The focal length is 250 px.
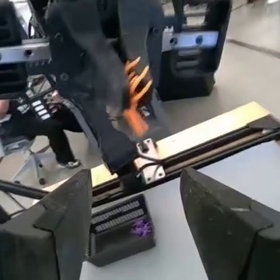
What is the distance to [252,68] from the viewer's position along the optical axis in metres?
2.866

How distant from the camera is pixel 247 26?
3.968m

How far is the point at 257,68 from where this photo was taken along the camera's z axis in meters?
2.829

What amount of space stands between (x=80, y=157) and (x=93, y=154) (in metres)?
0.144

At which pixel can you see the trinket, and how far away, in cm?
(134, 86), 12.9 cm

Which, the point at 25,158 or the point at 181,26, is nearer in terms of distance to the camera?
the point at 181,26

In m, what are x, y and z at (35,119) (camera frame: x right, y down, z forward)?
(-0.893, -0.176, 2.066)

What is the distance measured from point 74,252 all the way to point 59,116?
2139 millimetres

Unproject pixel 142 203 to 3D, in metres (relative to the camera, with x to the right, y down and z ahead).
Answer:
(0.002, 0.139, 0.559)

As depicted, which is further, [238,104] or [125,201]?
[238,104]

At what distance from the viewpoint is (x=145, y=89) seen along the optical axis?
12.9 cm

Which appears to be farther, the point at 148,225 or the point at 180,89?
the point at 180,89

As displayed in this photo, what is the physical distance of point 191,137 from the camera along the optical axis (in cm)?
73.4

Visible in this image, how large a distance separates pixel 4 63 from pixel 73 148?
2645mm

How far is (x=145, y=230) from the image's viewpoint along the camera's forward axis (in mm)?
521

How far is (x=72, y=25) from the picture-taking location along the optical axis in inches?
5.62

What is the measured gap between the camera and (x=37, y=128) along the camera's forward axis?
214.0 centimetres

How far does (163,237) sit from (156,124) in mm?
1770
